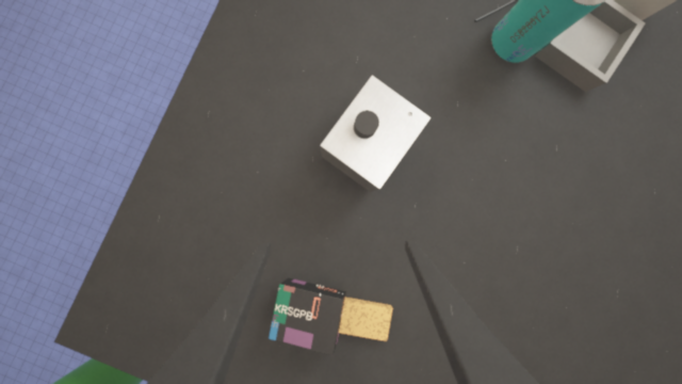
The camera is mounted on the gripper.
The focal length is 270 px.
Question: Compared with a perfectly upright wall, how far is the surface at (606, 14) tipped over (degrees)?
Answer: 0

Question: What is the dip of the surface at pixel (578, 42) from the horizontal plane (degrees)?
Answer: 0

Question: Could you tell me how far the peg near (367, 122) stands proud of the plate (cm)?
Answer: 2.0

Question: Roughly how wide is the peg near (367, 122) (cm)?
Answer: 2.6

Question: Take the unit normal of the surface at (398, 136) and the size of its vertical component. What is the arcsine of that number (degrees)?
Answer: 90

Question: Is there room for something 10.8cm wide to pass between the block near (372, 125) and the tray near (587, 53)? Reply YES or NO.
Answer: YES

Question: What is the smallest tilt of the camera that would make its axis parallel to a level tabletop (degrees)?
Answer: 87

